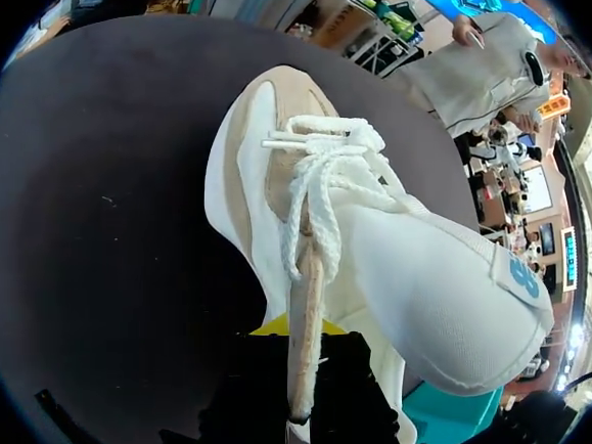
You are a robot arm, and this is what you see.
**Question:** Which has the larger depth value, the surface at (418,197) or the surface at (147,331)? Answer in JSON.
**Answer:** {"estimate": "surface at (418,197)"}

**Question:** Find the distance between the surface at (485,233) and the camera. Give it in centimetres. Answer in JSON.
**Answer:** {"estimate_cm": 169.7}

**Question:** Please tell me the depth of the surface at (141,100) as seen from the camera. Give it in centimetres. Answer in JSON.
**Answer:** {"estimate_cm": 15.1}

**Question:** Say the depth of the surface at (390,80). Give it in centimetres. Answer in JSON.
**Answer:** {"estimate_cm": 68.9}

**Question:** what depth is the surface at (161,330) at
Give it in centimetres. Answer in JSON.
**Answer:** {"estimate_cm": 12.4}

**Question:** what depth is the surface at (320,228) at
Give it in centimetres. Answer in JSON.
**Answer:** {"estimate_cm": 8.0}

